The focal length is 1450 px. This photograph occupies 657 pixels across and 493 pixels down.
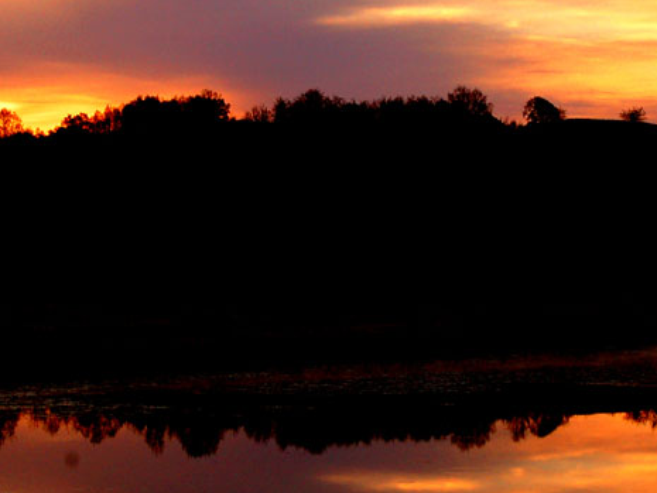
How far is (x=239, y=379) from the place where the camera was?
43.6 meters

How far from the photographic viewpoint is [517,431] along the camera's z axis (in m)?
32.2

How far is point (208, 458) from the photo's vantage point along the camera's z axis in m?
29.5

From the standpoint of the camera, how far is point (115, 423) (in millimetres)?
34757

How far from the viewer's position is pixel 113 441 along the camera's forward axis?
1260 inches

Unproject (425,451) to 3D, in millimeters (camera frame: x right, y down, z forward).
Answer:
(2006, 4209, 29732)

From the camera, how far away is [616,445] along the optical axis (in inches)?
1187

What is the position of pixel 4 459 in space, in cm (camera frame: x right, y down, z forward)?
(-657, 433, 2960)

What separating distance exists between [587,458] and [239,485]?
7062 mm

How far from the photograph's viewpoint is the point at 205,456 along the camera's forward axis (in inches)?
1170

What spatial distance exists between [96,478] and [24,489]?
1606 millimetres

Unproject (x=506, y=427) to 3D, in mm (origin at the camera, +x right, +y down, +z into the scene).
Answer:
(4055, 4117, 32888)

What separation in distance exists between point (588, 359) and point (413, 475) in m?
22.8

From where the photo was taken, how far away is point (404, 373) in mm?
44460

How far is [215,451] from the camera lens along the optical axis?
3040cm
